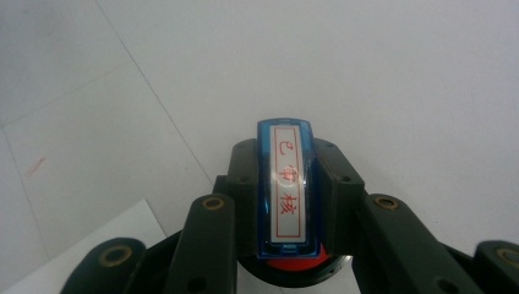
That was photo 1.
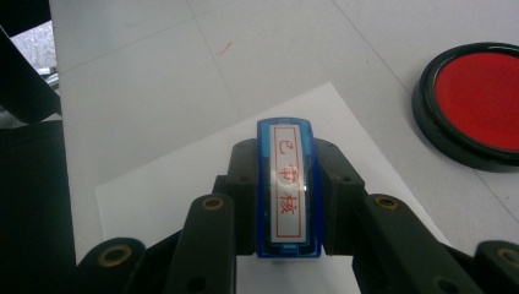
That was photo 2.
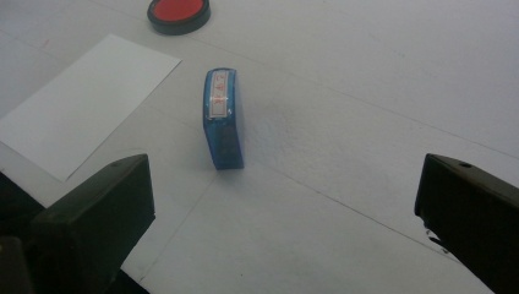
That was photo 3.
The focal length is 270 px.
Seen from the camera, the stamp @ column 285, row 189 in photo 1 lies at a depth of 8.4 cm.
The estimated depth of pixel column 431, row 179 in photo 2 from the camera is 12.9 cm.
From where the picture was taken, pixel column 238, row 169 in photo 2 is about 7.9 cm away.
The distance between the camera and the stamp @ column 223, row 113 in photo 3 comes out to 15.3 cm.
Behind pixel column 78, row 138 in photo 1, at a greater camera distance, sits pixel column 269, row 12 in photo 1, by 3.7 cm.
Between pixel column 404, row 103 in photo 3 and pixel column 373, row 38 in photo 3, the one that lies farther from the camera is pixel column 373, row 38 in photo 3.
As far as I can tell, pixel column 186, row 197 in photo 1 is 15.0 cm from the camera.
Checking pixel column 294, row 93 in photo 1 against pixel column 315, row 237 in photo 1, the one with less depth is pixel column 315, row 237 in photo 1.
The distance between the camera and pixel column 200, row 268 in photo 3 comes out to 16.4 cm.
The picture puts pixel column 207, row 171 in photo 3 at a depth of 19.8 cm.
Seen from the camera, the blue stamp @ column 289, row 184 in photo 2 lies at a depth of 7.5 cm.
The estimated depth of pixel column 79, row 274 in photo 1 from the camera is 5.2 cm.
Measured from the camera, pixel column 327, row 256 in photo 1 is 10.8 cm away.
